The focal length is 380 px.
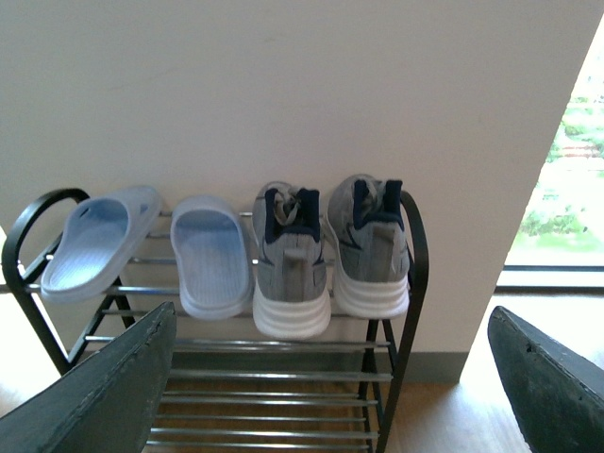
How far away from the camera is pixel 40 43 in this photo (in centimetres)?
45.4

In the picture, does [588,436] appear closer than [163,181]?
Yes

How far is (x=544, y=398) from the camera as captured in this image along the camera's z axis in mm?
79

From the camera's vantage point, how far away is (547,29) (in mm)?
440

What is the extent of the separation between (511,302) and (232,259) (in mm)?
1070

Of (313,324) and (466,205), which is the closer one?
(313,324)

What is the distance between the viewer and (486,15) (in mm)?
433

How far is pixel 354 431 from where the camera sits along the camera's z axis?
79.4 centimetres

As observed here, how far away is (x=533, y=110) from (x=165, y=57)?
477 millimetres

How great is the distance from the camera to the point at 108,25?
442 mm

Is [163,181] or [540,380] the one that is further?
[163,181]

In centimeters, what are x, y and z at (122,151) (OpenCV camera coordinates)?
(-25.3, -11.2, 52.5)

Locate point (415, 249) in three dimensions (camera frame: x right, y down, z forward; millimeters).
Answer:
(110, 18, 364)

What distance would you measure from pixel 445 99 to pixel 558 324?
3.279 ft

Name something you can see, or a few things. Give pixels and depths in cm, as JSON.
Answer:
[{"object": "shoe rack", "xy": [421, 262], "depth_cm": 36.0}]

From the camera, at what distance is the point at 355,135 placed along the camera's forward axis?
0.51 meters

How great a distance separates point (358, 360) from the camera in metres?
0.80

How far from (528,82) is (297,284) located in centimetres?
39.0
